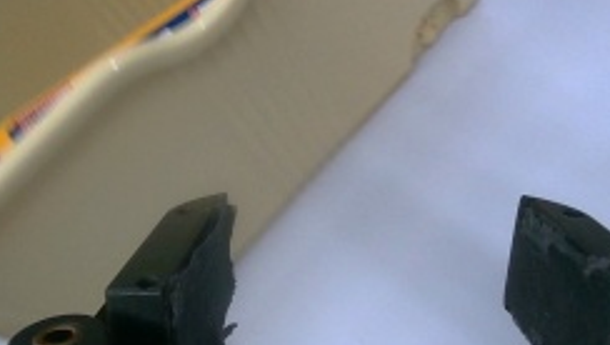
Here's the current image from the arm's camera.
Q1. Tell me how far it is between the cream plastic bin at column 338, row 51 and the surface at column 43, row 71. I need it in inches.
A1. About 7.6 inches

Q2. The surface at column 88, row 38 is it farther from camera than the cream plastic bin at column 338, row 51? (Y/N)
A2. Y

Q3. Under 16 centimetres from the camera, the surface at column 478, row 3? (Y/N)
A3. N

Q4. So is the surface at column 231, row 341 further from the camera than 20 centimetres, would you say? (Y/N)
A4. Y

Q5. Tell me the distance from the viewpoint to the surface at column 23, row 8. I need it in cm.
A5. About 33.2 centimetres

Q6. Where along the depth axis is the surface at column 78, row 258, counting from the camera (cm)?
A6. About 24.3 centimetres

